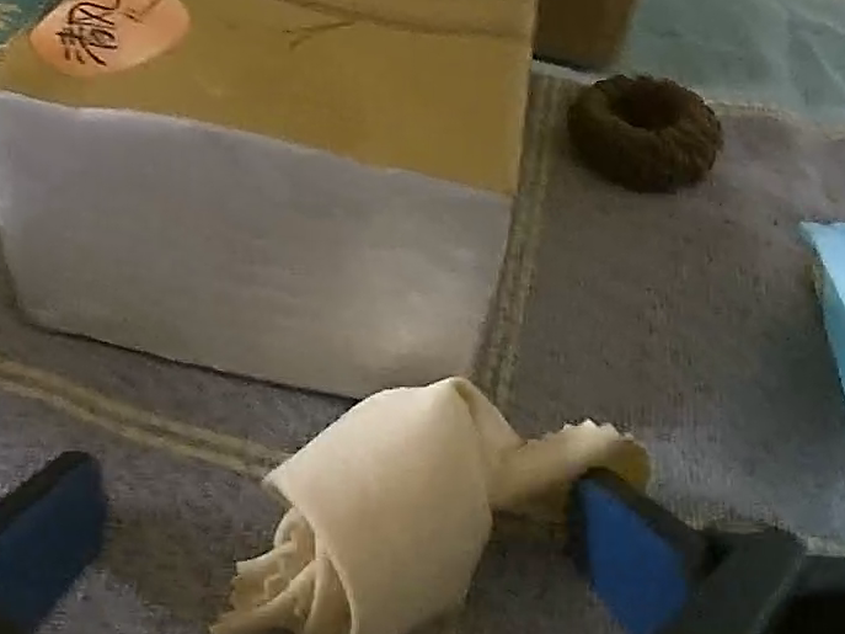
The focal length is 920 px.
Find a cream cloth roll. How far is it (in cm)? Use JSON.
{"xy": [372, 527], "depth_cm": 13.0}
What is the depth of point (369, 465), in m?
0.14
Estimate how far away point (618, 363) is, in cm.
18.9
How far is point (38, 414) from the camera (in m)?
0.17
